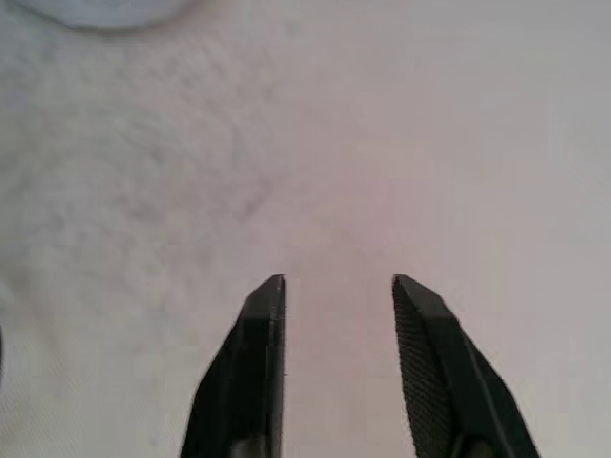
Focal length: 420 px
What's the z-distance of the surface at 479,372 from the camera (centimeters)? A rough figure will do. About 7 centimeters.
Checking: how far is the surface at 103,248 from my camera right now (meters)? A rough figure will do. About 0.14 meters.
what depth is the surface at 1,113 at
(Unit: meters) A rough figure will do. About 0.13 meters.
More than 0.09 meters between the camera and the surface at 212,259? Yes.
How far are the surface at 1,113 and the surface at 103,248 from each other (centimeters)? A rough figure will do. About 6 centimeters.
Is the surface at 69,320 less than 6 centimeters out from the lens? No.
